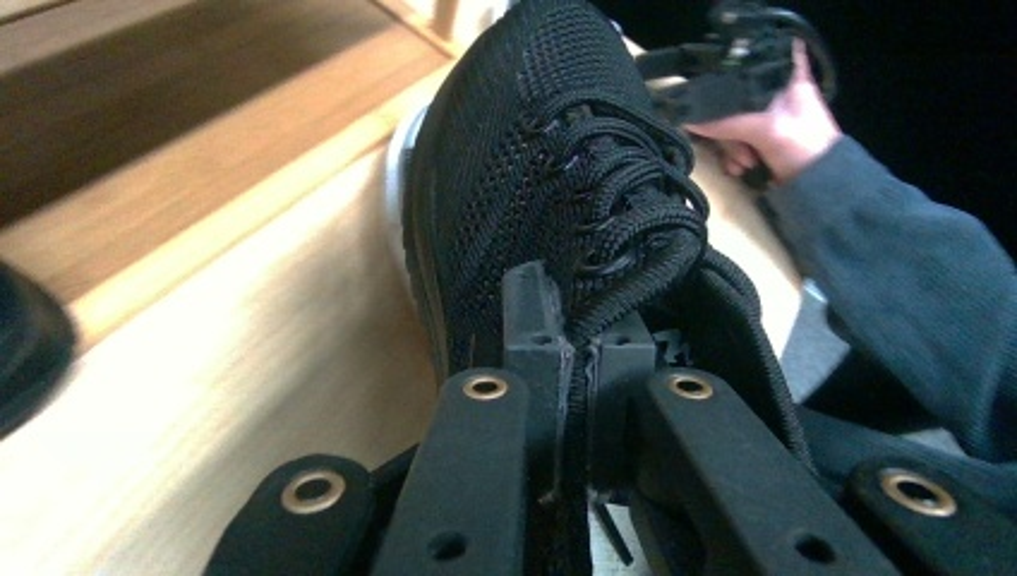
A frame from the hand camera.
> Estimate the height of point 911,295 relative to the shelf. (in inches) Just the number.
2.0
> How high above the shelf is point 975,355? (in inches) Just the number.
2.0
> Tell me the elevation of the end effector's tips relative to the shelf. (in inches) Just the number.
7.2
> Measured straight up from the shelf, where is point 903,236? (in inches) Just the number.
2.7
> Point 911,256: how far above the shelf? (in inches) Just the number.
2.5
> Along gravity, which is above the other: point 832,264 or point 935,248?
point 935,248
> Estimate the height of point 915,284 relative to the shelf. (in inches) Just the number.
2.2
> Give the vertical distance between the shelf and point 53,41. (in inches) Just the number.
0.0
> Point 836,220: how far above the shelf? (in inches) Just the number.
1.9
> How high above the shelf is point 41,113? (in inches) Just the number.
0.0
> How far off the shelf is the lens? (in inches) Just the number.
11.0
